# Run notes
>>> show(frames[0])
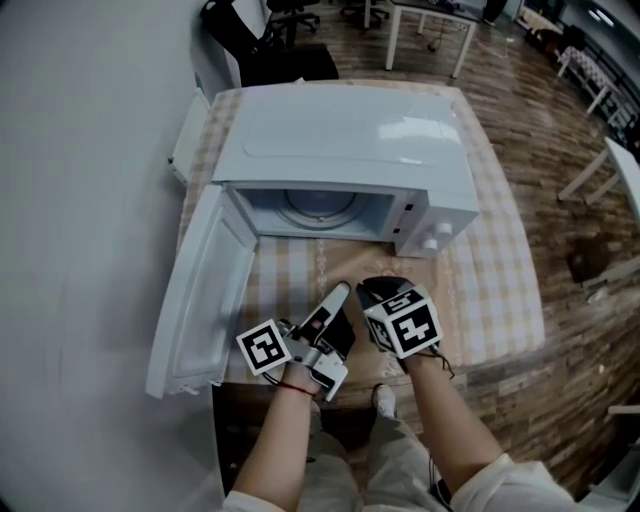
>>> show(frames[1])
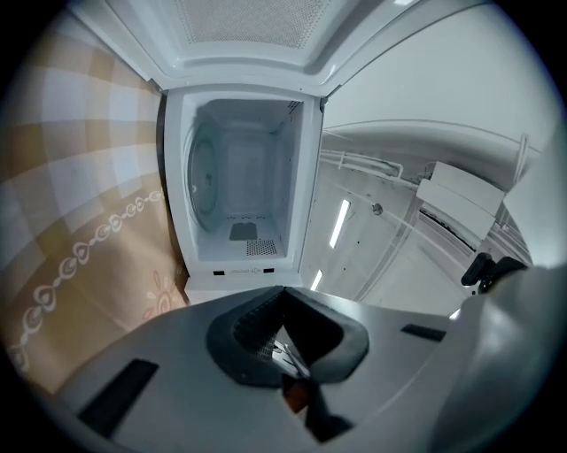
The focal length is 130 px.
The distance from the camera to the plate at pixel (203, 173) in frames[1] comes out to 26 centimeters.
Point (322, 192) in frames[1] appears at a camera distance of 408 centimeters.
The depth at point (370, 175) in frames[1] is 267 centimeters.
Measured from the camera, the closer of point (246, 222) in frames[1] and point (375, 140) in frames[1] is point (246, 222) in frames[1].
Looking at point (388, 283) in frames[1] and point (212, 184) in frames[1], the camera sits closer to point (212, 184) in frames[1].
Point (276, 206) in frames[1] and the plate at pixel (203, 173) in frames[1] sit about 23 centimeters from each other.
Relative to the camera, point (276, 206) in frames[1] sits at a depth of 42 centimeters.
